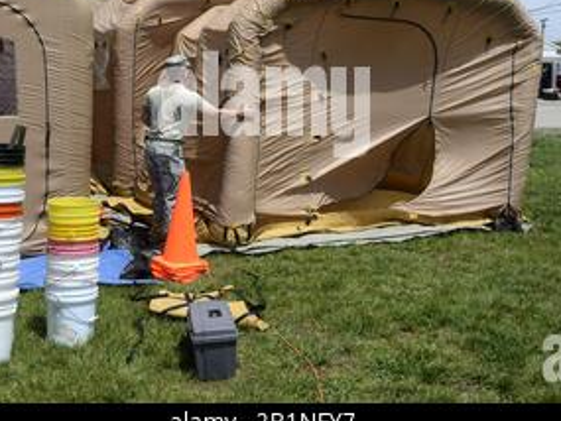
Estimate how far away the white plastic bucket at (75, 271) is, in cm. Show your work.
Opposite edges: (45, 271), (99, 271)
Actual size ≈ 31.1 cm
Apparent size = 99 - 45 = 54 px
Focal length ≈ 910 px
Distance = focal length × actual size / apparent size = 910 × 31.1 / 54 = 524.1 cm
